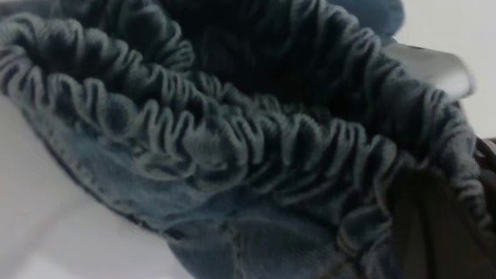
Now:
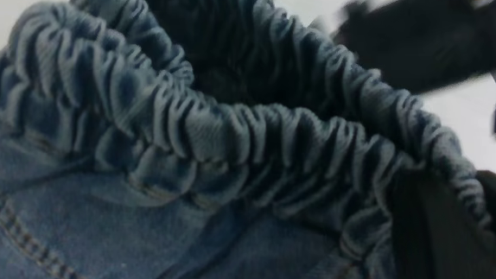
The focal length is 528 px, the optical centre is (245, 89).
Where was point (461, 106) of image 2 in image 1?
out of view
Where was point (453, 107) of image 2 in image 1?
out of view
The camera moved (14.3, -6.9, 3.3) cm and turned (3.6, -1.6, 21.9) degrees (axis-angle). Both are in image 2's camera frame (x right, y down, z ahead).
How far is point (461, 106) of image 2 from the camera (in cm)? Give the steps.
In image 1: out of view, so can't triangulate
Depth by eye ≈ 52.1 cm
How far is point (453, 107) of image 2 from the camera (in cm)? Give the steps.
In image 1: out of view, so can't triangulate
Depth by eye ≈ 51.6 cm
